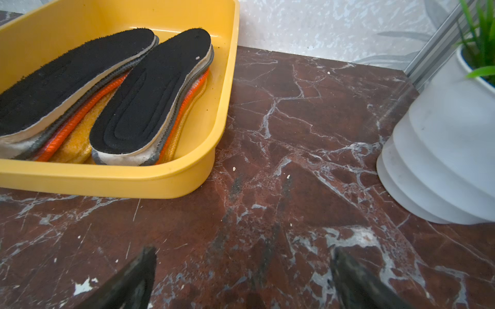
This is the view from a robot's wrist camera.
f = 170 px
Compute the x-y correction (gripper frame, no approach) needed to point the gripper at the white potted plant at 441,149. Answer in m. right by 0.154 m / up by 0.031 m
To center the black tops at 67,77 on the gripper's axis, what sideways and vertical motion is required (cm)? left by 19.7 cm / up by 7.4 cm
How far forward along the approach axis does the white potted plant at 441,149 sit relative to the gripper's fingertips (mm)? 61 mm
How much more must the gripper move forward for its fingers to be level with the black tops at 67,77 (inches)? 5.8 in
